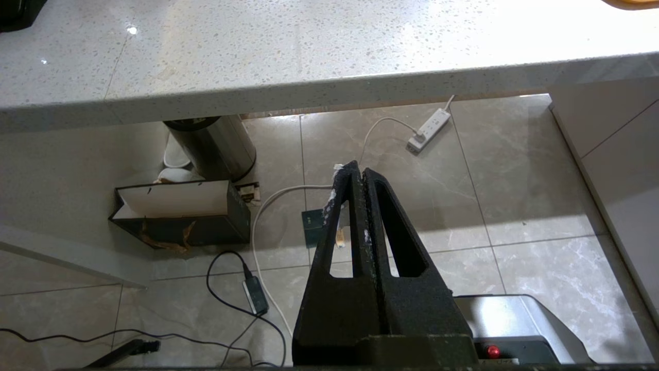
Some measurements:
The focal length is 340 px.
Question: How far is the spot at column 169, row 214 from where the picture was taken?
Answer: about 892 mm

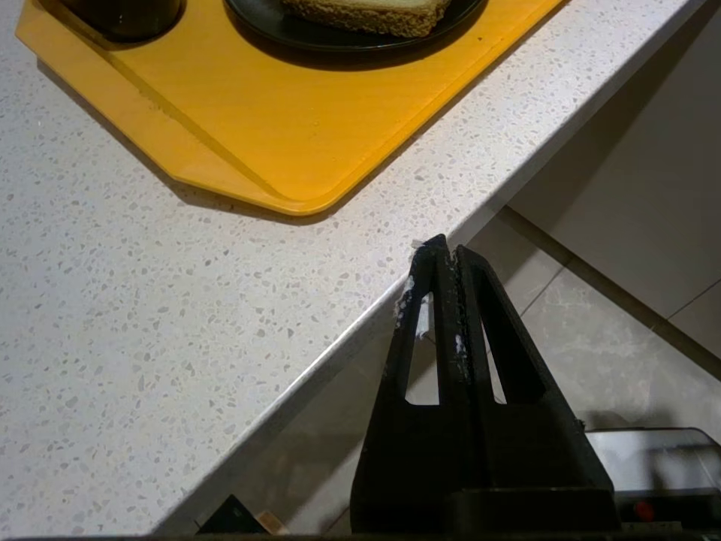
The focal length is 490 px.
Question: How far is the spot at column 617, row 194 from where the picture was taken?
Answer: about 834 mm

